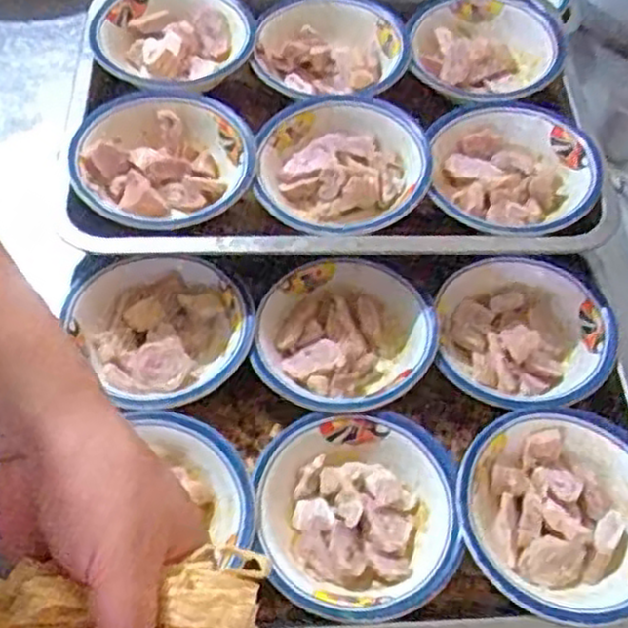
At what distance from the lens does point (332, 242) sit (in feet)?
1.690

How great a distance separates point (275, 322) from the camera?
1.778 feet

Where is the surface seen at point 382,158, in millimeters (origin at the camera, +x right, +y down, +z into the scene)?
(50, -113, 560)

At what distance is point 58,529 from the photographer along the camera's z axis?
1.082 ft

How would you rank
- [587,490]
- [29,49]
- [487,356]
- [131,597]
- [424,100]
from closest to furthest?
[131,597] → [587,490] → [487,356] → [424,100] → [29,49]

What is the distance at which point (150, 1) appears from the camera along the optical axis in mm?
633

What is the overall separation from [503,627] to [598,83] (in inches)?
19.95

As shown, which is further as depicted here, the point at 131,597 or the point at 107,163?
the point at 107,163

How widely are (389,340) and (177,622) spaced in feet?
0.881

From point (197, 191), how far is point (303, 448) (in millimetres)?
197

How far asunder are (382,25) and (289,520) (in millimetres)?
391

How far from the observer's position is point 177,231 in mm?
510

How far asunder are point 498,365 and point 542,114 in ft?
0.638

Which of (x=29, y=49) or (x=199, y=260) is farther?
(x=29, y=49)

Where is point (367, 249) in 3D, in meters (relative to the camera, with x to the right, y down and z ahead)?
(0.036, -0.044, 0.517)

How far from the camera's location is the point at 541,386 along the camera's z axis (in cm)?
52.3

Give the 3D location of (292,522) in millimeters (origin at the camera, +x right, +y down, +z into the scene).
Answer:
(-14, 130, 479)

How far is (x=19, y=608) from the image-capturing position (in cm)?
32.9

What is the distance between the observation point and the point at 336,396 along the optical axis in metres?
0.502

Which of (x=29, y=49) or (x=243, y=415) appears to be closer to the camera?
(x=243, y=415)

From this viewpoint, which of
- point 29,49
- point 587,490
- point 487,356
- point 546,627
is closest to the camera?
point 546,627

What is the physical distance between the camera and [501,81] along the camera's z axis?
63.0 centimetres

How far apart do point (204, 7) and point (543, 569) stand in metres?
0.490
